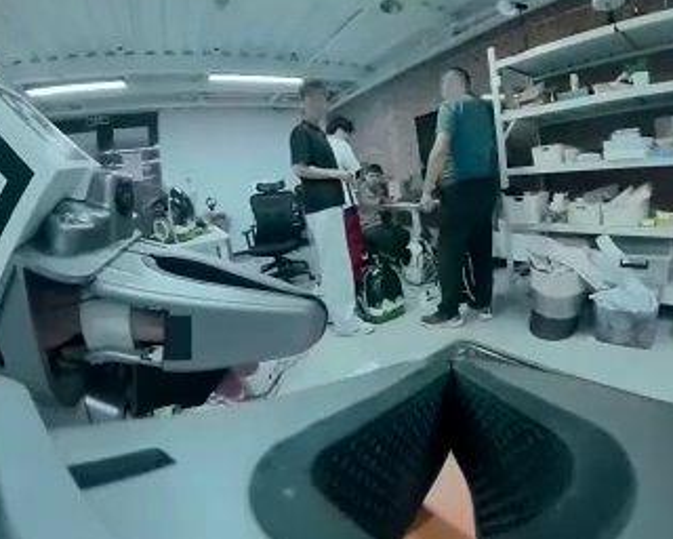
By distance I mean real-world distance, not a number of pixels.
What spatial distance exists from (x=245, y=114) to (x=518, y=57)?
16.110ft

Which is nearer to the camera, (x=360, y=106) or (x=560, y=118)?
(x=560, y=118)

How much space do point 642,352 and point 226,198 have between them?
19.670 feet

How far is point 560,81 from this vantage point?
6.042 feet

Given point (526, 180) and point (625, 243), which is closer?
point (625, 243)

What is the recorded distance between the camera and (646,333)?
1.147 m

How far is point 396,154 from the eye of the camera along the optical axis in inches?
171.37

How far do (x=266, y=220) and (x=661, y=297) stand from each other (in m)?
3.969

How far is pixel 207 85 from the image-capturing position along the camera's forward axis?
440.4cm

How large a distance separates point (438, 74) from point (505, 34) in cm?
106.6

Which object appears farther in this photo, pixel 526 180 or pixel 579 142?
pixel 526 180

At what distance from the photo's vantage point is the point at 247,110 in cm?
540.8

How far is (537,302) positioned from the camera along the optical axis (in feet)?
5.422

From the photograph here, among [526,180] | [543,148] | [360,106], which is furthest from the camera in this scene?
[360,106]

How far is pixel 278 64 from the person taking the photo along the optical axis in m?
4.017

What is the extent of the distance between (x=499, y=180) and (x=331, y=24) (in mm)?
2700

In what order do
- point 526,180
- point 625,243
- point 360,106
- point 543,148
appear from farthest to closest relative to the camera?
1. point 360,106
2. point 526,180
3. point 543,148
4. point 625,243

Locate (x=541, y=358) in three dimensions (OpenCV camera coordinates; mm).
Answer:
(1064, 538, 1491)

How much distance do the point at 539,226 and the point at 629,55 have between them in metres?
1.494

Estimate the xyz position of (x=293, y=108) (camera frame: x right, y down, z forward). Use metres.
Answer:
(-0.925, -2.873, 5.570)

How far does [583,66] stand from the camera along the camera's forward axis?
5.280ft

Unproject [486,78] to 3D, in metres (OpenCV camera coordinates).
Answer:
(1.436, -1.947, 2.612)

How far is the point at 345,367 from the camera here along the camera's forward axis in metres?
1.975
